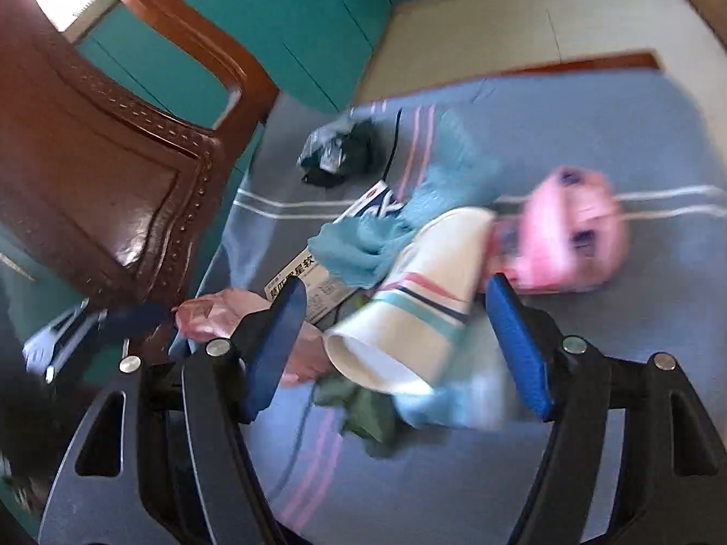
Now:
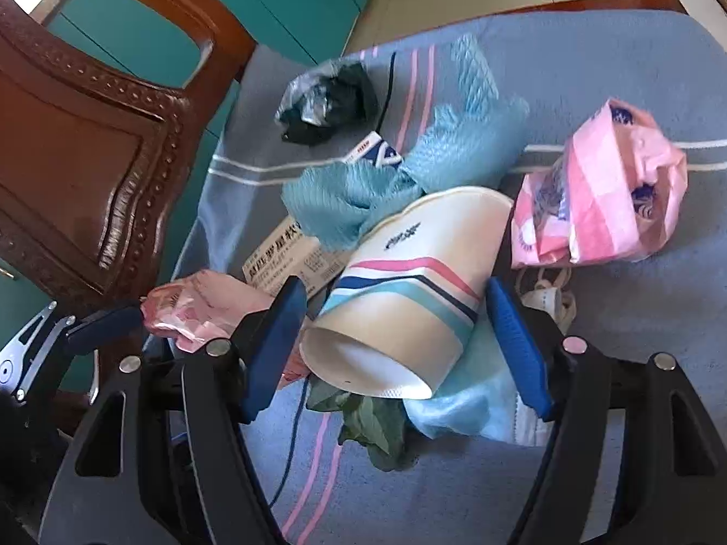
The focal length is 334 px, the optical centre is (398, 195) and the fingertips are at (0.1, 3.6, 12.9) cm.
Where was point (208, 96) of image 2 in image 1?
[235, 136]
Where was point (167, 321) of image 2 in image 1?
[205, 326]
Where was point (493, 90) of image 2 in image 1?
[472, 154]
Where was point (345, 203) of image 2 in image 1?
[358, 249]
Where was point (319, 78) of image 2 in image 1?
[335, 133]
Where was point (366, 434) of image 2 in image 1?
[363, 426]
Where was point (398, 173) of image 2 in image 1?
[399, 220]
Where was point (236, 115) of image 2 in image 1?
[260, 155]
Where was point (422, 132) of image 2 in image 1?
[419, 184]
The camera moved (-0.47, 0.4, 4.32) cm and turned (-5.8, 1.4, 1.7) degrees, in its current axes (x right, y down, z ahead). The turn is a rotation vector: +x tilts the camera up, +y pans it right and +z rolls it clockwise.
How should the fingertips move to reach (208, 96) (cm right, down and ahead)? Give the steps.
Same point in image 1: (235, 136)
Lens distortion: too large to triangulate
Estimated depth: about 25.0 cm
Right of the camera: about -16.8 cm
Down from the camera: about -8.7 cm
Offset = (right, down, depth) - fingertips = (-16.8, -8.7, 25.0) - (0.1, 3.6, 12.9) = (-16.9, -12.3, 12.1) cm
Between the fingers? no
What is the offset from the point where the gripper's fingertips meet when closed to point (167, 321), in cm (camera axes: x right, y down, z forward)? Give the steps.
Same point in image 1: (205, 326)
Lens distortion: too large to triangulate
Estimated depth: about 12.8 cm
Right of the camera: about -11.5 cm
Down from the camera: about 6.3 cm
Offset = (right, down, depth) - fingertips = (-11.5, 6.3, 12.8) - (0.1, 3.6, 12.9) = (-11.6, 2.7, -0.1) cm
Between the fingers? no
